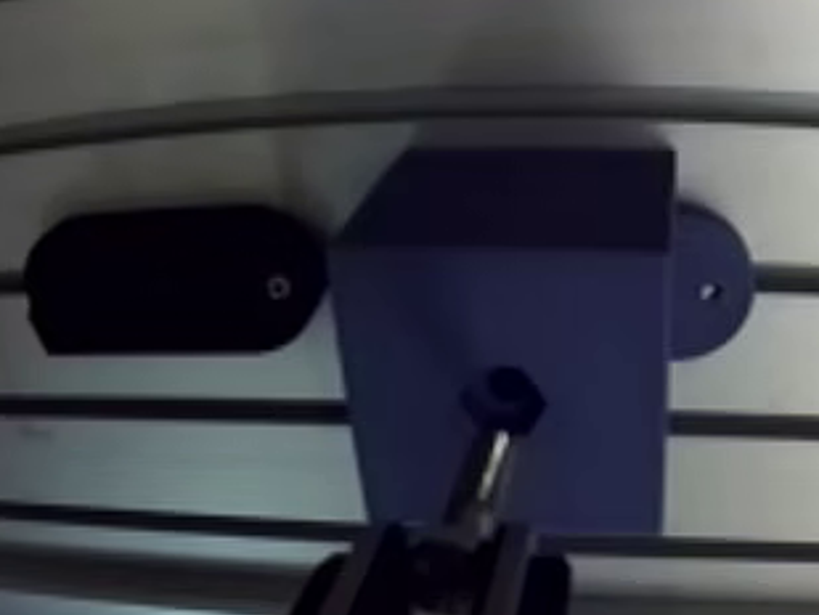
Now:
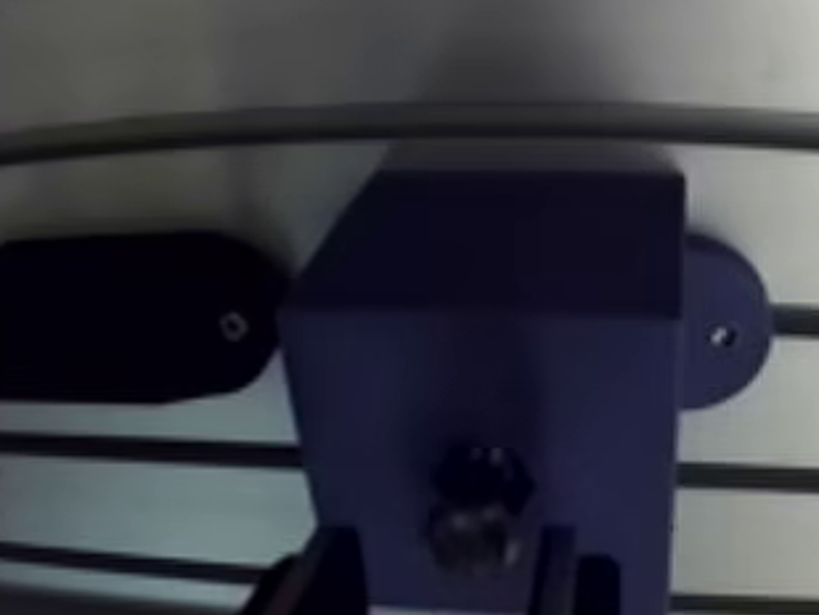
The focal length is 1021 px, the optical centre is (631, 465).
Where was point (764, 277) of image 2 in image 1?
[747, 239]
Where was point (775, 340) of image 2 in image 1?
[757, 296]
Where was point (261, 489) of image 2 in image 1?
[307, 444]
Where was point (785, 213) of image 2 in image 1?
[764, 182]
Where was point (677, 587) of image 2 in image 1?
[670, 531]
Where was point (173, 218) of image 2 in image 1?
[224, 193]
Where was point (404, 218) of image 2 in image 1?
[433, 184]
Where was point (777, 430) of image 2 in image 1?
[760, 380]
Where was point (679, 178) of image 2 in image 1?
[670, 152]
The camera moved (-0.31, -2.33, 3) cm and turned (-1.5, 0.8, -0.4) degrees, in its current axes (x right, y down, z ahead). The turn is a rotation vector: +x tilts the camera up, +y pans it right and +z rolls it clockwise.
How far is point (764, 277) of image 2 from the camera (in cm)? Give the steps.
Match in image 1: (747, 239)
Lens distortion: small
With the camera's turn undone = (747, 239) rotated by (1.5, -0.8, 0.4) degrees = (735, 212)
Disparity in y = 212 - 277 = -65 px
Pixels from centre = 212 - 465 = -253 px
Depth = (focal length * move down - pixels from centre * move ahead) / disparity = (1021 * (-2.33) - (-253) * 3) / (-65) = (-2378.93 - (-759)) / (-65) = -1619.93 / (-65) = 24.9 cm
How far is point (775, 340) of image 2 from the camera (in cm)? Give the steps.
Match in image 1: (757, 296)
Lens distortion: small
With the camera's turn undone = (757, 296) rotated by (1.5, -0.8, 0.4) degrees = (744, 270)
Disparity in y = 270 - 340 = -70 px
Pixels from centre = 270 - 465 = -195 px
Depth = (focal length * move down - pixels from centre * move ahead) / disparity = (1021 * (-2.33) - (-195) * 3) / (-70) = (-2378.93 - (-585)) / (-70) = -1793.93 / (-70) = 25.6 cm
